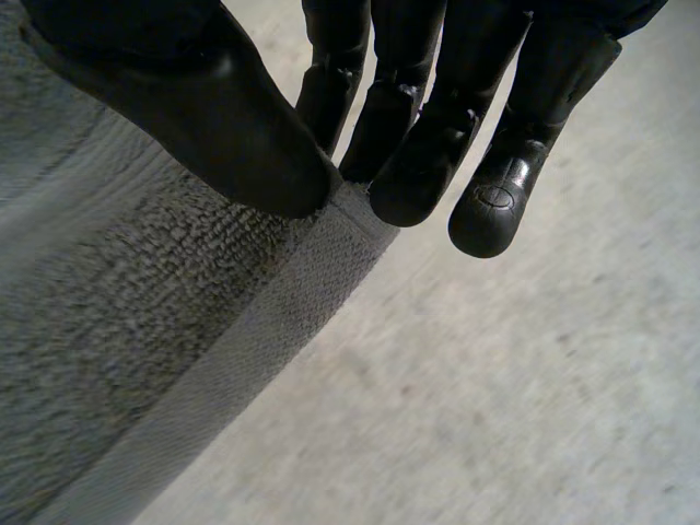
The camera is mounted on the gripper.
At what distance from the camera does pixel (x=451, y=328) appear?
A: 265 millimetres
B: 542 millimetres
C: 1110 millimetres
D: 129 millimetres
B
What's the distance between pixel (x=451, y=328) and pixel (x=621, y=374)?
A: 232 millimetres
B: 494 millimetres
A
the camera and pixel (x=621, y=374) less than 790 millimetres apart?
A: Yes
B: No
A
